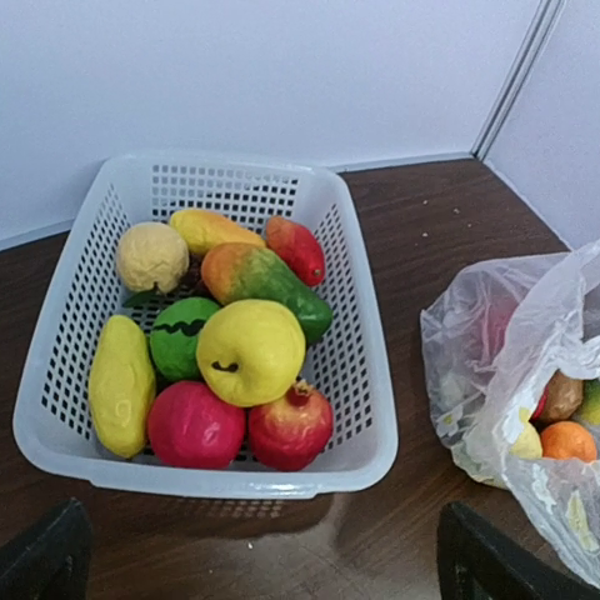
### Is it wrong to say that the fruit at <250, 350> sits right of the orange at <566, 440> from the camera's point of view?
yes

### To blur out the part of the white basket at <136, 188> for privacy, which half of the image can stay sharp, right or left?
right

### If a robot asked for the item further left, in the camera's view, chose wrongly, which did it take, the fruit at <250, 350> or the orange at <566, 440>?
the orange

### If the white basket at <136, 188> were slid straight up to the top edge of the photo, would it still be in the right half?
no

